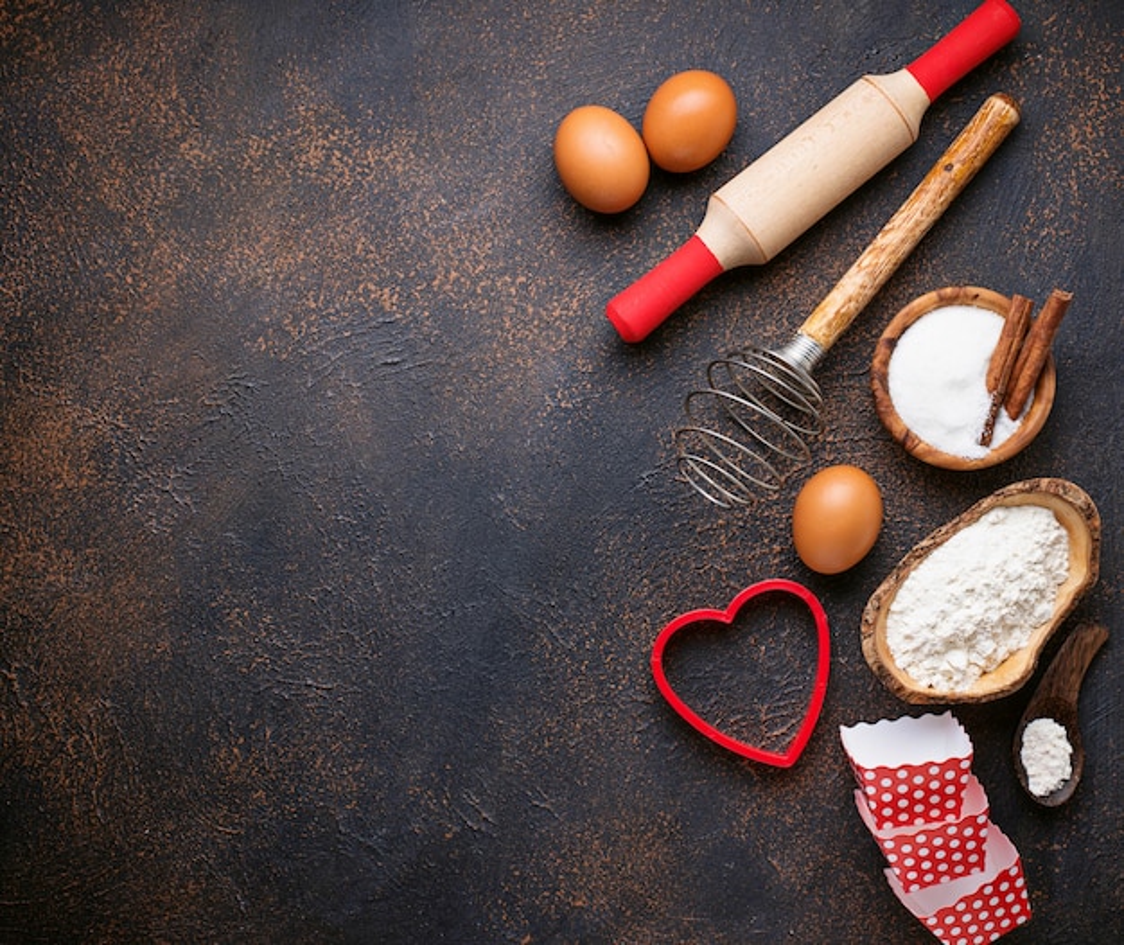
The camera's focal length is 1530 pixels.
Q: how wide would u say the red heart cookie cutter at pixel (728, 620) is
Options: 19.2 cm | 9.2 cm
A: 9.2 cm
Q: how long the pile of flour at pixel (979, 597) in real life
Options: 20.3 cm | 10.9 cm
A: 10.9 cm
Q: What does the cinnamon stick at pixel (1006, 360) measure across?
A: 1.3 cm
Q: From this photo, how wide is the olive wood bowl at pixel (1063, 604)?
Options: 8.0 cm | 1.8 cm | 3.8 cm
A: 8.0 cm
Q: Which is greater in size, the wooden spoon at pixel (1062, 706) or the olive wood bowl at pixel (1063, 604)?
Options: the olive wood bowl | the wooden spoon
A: the olive wood bowl
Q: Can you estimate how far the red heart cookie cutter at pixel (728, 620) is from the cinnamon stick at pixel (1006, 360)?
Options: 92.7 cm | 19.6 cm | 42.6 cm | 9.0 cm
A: 19.6 cm
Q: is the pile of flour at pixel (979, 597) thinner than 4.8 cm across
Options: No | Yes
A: No
